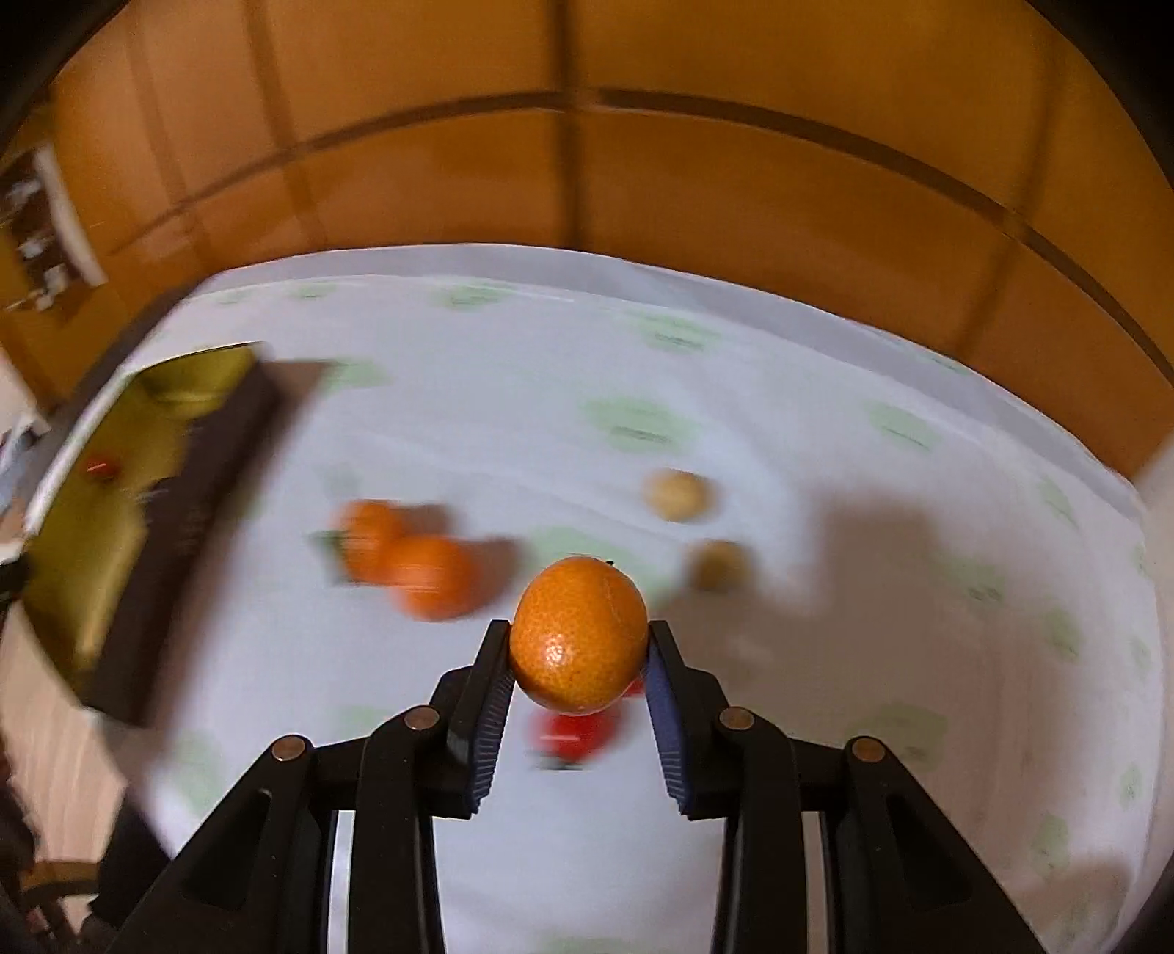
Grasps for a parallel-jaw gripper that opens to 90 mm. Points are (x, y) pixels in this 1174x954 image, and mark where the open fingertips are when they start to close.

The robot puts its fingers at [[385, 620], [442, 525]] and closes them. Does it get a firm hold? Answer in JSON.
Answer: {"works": true}

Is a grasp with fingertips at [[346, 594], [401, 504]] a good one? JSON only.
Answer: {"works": true}

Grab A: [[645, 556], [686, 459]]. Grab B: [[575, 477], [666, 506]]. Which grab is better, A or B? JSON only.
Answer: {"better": "A", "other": "finger_hits_object"}

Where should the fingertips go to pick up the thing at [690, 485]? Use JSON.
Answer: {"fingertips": [[629, 493], [718, 518]]}

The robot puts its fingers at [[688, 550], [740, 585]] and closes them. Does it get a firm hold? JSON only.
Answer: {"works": true}

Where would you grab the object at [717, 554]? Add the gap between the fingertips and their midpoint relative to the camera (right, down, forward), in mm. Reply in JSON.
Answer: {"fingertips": [[690, 601], [730, 545]], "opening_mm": 35, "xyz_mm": [62, 28, 200]}

